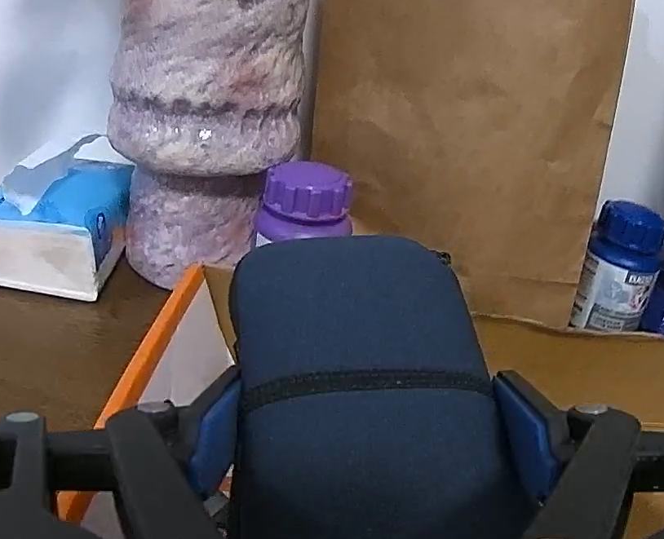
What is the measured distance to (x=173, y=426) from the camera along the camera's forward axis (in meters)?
0.10

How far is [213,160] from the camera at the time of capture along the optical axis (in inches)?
14.09

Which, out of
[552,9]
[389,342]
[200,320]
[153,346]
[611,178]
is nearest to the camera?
[389,342]

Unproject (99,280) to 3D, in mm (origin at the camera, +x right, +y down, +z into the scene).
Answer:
(-157, 9, 390)

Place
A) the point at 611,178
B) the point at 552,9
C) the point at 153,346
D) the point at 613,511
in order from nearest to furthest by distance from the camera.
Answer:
the point at 613,511
the point at 153,346
the point at 552,9
the point at 611,178

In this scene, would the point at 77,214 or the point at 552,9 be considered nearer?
the point at 552,9

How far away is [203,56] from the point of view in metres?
0.33

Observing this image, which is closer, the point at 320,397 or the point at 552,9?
the point at 320,397

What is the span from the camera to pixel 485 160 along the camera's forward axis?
1.221ft

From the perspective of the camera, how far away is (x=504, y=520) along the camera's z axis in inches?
4.44

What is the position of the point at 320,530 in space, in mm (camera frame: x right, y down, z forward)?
(-3, 50, 110)

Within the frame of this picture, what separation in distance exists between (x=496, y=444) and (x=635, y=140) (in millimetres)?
385

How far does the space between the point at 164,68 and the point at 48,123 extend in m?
0.24

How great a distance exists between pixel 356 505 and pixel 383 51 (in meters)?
0.32

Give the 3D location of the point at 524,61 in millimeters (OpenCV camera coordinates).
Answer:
(117, -127, 345)

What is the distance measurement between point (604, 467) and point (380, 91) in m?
0.34

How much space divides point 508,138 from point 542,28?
73 mm

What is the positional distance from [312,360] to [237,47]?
25.4 centimetres

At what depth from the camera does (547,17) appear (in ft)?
1.09

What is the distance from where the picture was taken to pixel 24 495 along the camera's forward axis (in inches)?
2.82

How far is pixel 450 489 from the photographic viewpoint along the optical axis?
0.373 feet

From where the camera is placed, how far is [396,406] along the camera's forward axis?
0.12 meters

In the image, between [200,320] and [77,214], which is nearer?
[200,320]
